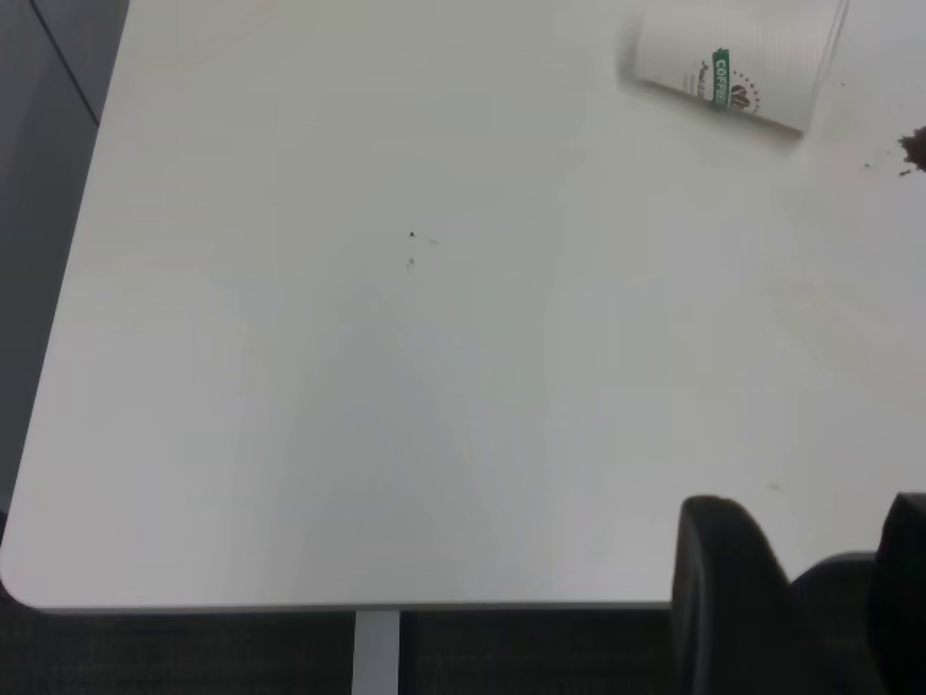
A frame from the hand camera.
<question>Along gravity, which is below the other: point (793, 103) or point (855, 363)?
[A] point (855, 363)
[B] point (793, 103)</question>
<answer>A</answer>
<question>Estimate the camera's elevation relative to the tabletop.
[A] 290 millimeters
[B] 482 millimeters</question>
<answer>B</answer>
